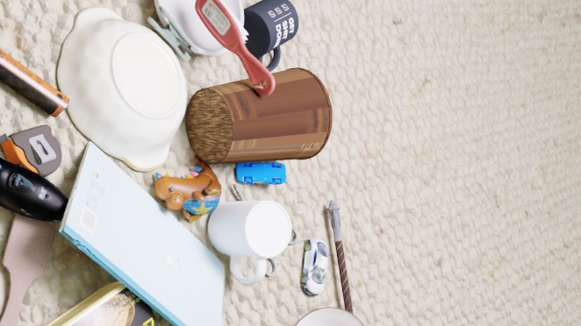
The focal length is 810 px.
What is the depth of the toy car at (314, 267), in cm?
120.9
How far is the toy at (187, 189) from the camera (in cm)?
105.6
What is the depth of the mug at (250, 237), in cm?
106.8
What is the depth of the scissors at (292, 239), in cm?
116.0
